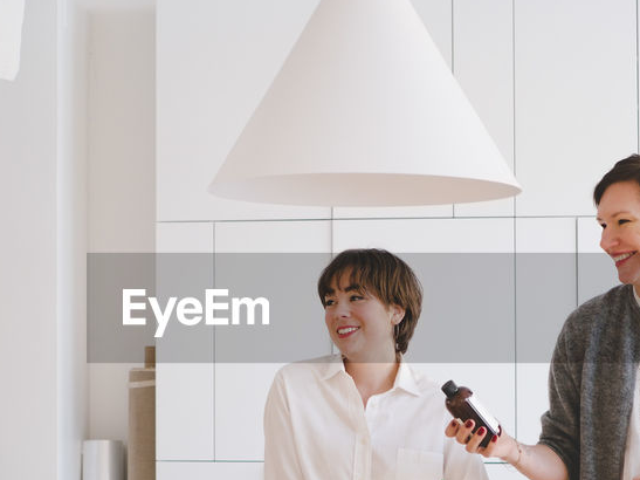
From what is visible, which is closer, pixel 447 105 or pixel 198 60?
pixel 447 105

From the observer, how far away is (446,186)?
2068 millimetres

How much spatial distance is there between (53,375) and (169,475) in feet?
1.61

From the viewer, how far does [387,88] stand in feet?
5.70

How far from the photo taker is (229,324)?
3857 mm

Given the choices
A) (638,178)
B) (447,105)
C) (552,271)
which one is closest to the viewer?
(447,105)

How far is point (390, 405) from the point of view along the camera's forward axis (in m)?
2.41

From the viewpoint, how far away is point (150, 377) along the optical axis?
13.5 ft

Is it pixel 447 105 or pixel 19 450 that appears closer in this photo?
pixel 447 105

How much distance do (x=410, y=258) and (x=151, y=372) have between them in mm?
936

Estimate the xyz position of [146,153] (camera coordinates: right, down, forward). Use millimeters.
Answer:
(-585, -289, 4291)

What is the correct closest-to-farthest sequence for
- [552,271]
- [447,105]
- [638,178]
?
[447,105] → [638,178] → [552,271]

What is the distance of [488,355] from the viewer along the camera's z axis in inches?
150

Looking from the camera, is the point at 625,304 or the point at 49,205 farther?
the point at 49,205

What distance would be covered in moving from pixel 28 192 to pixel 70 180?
162mm

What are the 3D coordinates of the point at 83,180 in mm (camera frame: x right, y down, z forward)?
(-793, -197, 4253)

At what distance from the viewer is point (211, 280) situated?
391 cm

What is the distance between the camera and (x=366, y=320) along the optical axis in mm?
2472

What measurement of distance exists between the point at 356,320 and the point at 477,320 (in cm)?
140

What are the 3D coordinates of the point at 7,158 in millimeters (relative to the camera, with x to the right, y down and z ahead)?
(-988, -256, 4013)

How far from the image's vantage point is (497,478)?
3781 millimetres

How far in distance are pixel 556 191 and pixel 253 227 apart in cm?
93

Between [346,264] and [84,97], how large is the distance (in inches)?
79.9
